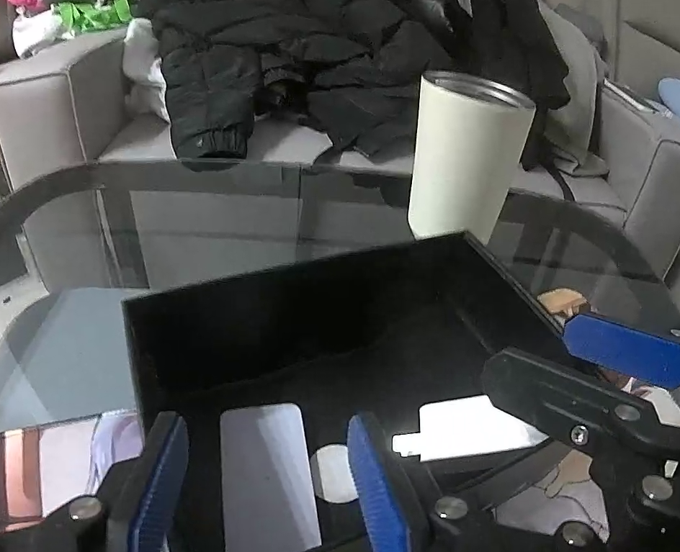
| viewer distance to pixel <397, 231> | 14.7 inches |
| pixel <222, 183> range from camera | 16.7 inches |
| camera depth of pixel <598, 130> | 32.1 inches |
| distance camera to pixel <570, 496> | 7.4 inches |
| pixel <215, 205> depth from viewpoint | 15.5 inches |
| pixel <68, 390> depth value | 8.1 inches |
